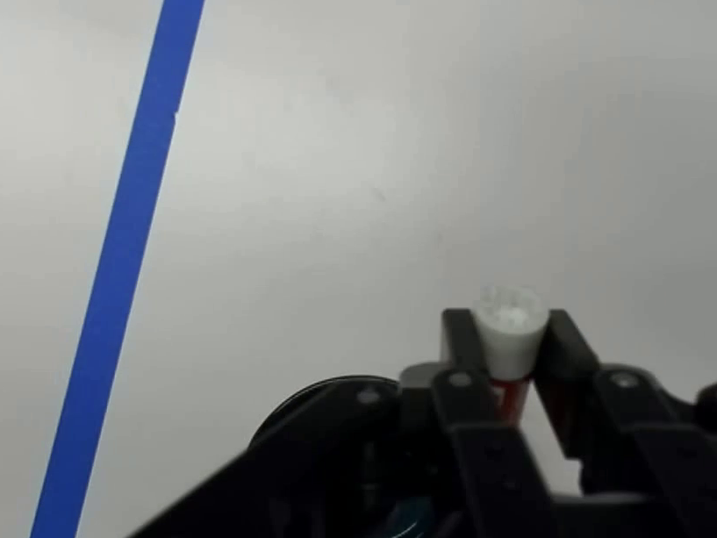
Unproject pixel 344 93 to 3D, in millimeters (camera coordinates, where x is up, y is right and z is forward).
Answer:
(101, -8, 375)

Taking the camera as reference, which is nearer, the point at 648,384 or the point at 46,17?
the point at 648,384

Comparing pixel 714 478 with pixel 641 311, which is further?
pixel 641 311

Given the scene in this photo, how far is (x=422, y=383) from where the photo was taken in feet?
0.435

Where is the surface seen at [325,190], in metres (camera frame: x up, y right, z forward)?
(0.044, -0.019, 0.368)

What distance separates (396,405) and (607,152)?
295 millimetres

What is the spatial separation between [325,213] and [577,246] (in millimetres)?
144

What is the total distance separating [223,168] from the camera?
37.2cm

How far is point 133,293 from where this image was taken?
36.4 cm

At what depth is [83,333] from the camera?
14.26 inches

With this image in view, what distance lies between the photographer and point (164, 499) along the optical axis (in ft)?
1.149

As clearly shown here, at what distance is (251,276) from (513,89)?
185 mm

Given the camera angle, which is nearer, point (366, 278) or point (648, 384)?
point (648, 384)

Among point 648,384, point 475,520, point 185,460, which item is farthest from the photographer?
point 185,460

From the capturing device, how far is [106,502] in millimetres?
351

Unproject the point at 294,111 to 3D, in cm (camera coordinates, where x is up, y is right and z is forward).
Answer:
(9.1, -3.7, 37.5)

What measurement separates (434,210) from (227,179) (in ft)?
0.391

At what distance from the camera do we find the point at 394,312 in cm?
35.9

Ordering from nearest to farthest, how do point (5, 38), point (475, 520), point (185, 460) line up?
point (475, 520), point (185, 460), point (5, 38)

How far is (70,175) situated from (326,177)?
5.71 inches

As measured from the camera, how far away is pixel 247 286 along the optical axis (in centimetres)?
36.3

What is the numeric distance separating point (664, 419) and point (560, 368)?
0.115ft

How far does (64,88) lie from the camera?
1.247 feet
